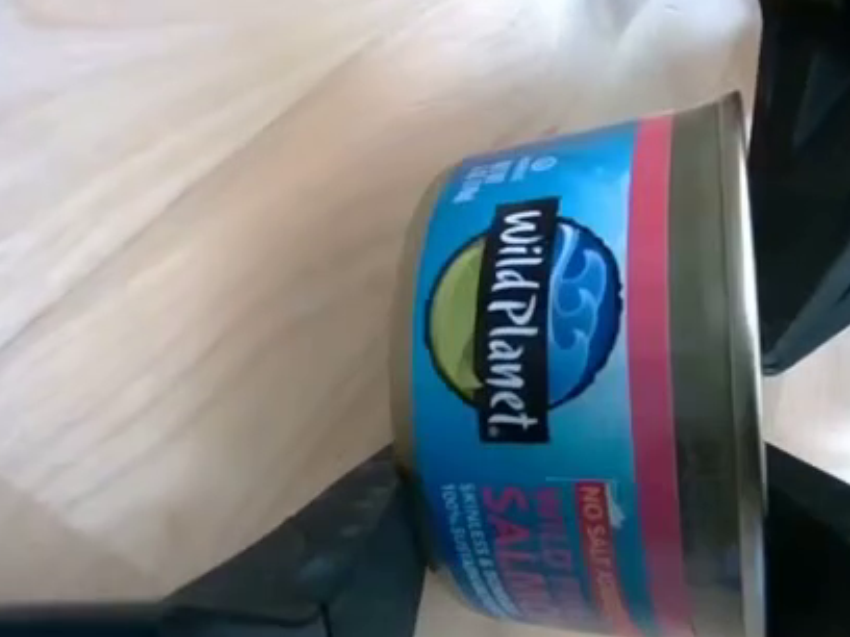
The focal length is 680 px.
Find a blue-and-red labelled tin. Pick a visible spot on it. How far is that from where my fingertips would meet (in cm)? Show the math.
Where the fingertips would meet: at (562, 473), depth ≈ 10.9 cm
Blue-and-red labelled tin: at (576, 400), depth ≈ 7.8 cm
Ahead = object depth − fingertip depth = 7.8 − 10.9 = -3.1 cm
Right of the fingertips ≈ -0.1 cm
Down from the fingertips ≈ -1.4 cm
Total distance = √(ahead² + right² + down²) = √((-3.1)² + (-0.1)² + (-1.4)²) = 3.4 cm
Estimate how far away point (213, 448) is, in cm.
8.8
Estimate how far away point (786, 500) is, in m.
0.079
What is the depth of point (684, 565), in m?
0.079
